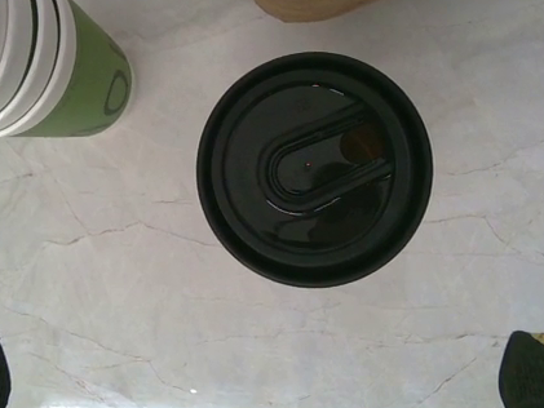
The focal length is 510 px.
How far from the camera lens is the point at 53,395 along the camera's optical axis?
327mm

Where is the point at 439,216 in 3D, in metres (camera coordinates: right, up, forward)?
(0.094, -0.007, 0.293)

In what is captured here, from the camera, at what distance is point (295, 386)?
306 millimetres

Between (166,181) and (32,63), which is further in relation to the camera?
(166,181)

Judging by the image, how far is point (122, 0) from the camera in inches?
12.40

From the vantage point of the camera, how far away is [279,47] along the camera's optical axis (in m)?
0.302

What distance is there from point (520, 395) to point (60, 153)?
0.302m

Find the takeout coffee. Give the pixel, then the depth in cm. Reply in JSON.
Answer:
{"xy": [313, 169], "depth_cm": 18.3}

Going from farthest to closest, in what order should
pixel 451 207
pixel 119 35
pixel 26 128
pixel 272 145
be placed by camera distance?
pixel 119 35
pixel 451 207
pixel 26 128
pixel 272 145

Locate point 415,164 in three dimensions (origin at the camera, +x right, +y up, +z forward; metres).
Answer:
(0.051, 0.014, 0.183)

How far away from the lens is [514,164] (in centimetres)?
28.7

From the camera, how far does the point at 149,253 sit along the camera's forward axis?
1.038 ft

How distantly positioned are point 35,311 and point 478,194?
0.929 ft

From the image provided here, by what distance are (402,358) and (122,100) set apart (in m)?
0.220

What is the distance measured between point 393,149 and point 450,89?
0.134m

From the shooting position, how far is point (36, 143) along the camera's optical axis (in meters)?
0.325

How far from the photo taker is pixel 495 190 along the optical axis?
0.289 metres

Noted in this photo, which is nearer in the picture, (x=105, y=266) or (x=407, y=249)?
(x=407, y=249)
